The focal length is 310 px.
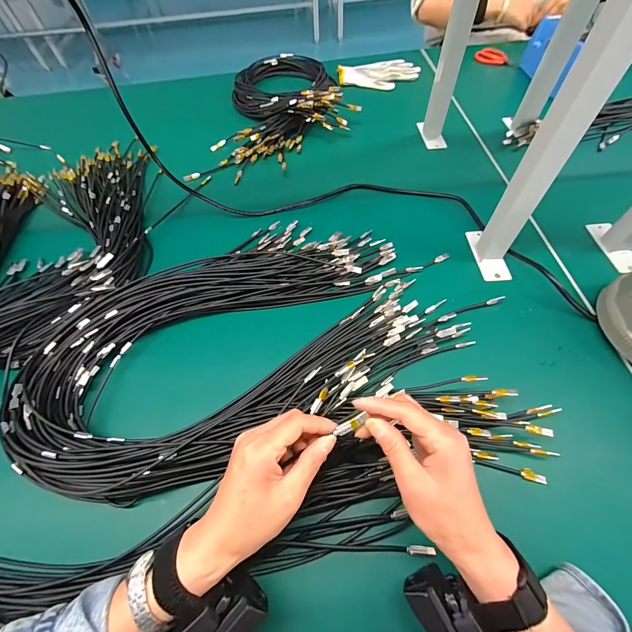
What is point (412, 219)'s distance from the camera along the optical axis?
0.531 metres

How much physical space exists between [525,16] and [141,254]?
3.639ft

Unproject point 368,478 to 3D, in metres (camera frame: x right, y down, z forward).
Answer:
(0.052, 0.160, 0.306)

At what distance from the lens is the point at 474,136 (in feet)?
2.108

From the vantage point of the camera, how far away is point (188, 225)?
0.580m

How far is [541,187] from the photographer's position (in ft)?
1.189

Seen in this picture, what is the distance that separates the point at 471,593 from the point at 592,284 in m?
0.422

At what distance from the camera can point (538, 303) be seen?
424mm

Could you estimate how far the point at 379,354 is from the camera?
385 mm

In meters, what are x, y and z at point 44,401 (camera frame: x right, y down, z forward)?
(-0.312, 0.099, 0.359)

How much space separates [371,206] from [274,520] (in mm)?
485

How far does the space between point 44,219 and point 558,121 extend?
811mm

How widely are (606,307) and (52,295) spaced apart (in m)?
0.738

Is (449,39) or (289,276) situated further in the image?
(449,39)

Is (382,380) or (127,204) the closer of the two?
(382,380)

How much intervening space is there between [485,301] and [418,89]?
24.11 inches

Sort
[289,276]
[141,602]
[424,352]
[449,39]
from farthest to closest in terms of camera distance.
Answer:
[449,39]
[289,276]
[424,352]
[141,602]

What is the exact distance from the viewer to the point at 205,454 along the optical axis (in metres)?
0.330

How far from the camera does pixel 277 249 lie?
50.6 centimetres

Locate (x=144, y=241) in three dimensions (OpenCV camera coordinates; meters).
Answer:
(-0.290, -0.126, 0.533)

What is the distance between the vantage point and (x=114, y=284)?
0.470 metres

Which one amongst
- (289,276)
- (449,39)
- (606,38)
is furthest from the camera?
(449,39)

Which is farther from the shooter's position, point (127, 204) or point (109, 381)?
point (127, 204)
